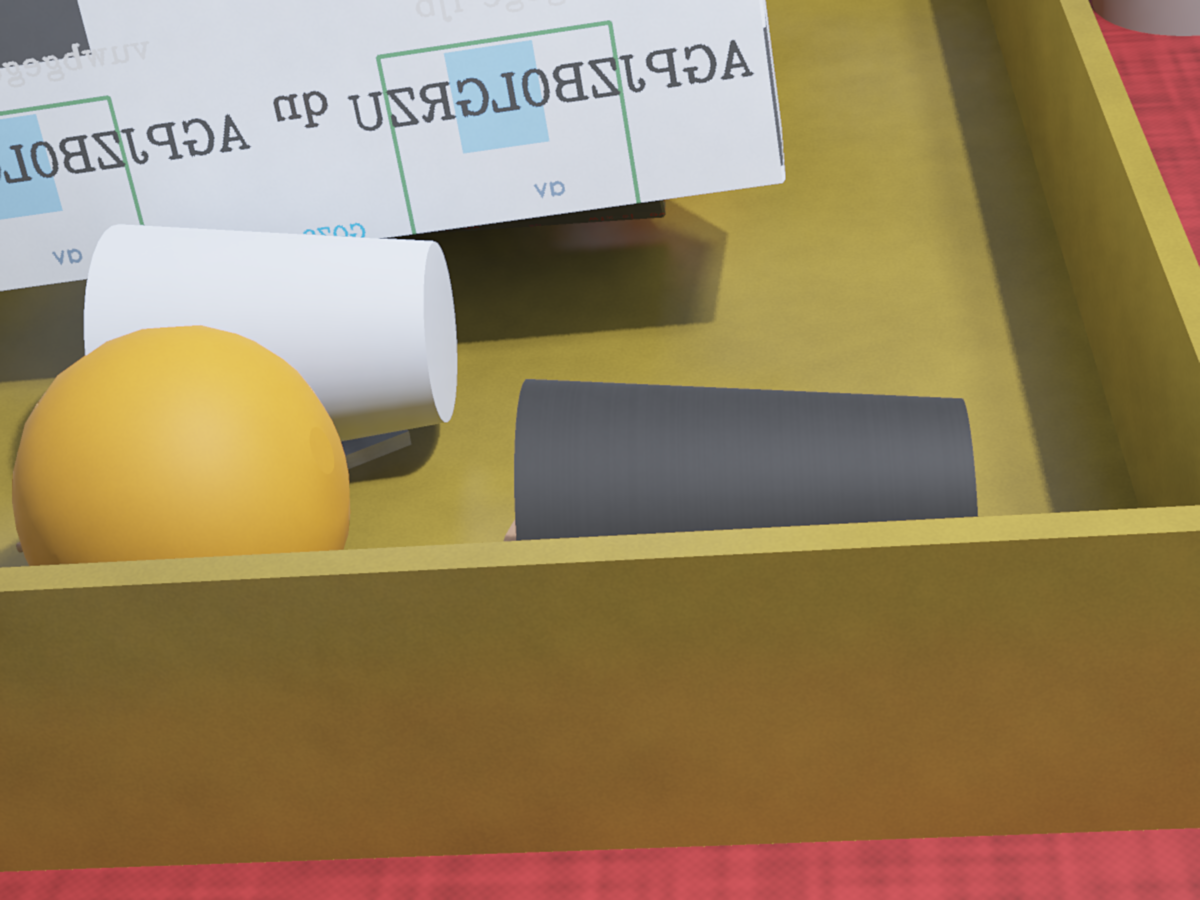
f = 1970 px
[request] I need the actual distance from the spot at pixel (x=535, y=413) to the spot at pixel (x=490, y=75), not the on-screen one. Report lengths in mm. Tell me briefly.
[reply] Looks like 138 millimetres.
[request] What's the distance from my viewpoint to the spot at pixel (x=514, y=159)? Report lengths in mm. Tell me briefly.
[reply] Its depth is about 529 millimetres.
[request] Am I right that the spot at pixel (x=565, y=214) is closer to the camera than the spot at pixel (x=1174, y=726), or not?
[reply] No
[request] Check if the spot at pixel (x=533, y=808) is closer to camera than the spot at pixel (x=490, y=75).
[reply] Yes
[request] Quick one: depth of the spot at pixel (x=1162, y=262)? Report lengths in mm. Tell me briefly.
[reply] Roughly 438 millimetres.
